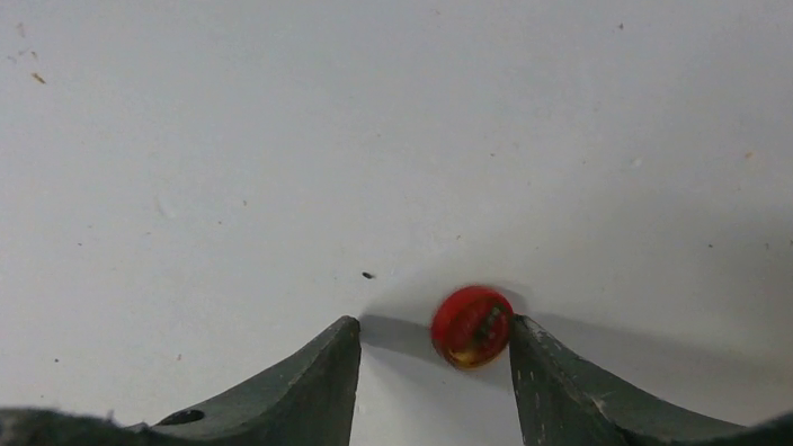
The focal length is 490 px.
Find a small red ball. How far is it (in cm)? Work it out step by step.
Position in the image: (471, 326)
Endpoints: (442, 356), (502, 296)
Apparent size = sqrt((502 - 442)^2 + (356 - 296)^2) = 85 px
Physical size ≈ 2.7 cm
Depth = focal length * physical size / apparent size = 490 * 2.7 / 85 = 15.6 cm
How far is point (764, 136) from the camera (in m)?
0.143
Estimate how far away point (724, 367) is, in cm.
16.6
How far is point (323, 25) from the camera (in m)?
0.125
